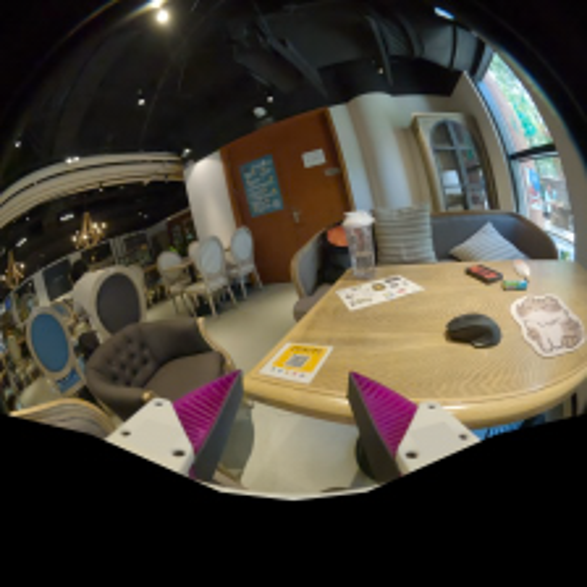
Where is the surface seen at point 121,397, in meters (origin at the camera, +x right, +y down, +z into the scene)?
(-0.561, 0.340, 0.521)

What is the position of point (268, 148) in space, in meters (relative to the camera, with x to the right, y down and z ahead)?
(-0.377, -2.144, 2.904)

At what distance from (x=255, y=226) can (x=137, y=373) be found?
10.016ft

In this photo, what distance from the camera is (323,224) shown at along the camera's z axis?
310.7cm

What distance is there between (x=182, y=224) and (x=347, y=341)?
6.076 meters

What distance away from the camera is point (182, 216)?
5.253 meters

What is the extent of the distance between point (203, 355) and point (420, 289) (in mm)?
991

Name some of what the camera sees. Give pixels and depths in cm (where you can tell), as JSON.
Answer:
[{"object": "small box", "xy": [488, 273], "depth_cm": 47.2}, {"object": "yellow card", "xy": [300, 362], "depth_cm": 39.7}, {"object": "round wooden table", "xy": [420, 376], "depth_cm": 28.4}, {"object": "white patterned mat", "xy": [549, 323]}, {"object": "white cup", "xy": [360, 242], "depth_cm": 68.0}, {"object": "dark mouse", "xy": [473, 331], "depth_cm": 29.4}]

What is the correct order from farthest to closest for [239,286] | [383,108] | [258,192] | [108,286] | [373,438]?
[239,286]
[258,192]
[383,108]
[108,286]
[373,438]

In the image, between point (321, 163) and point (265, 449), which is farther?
point (321, 163)

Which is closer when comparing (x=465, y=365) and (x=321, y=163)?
(x=465, y=365)

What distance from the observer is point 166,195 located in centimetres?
470.0

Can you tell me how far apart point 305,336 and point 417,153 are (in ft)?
9.200

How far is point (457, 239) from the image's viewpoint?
1.273 metres

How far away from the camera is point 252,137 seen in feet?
9.556

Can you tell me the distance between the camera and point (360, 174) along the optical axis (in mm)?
2557

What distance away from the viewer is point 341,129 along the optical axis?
2.338 metres

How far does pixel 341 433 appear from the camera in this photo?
0.988 metres
